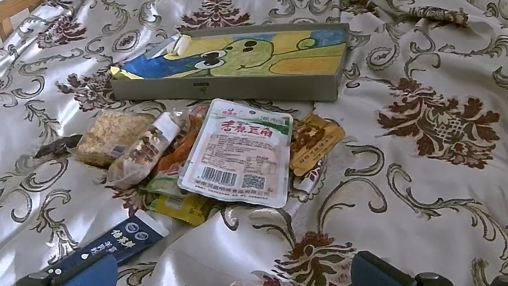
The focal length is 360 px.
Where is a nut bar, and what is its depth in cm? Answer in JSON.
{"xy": [145, 156], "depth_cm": 36.4}
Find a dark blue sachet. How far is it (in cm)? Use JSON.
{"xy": [124, 243], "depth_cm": 30.6}
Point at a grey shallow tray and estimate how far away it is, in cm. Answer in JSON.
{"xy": [230, 90], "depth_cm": 48.2}
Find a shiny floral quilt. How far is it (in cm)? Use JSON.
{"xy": [448, 124], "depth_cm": 36.0}
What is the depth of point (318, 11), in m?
0.74
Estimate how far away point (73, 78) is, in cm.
60.5
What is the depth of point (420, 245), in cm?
25.3
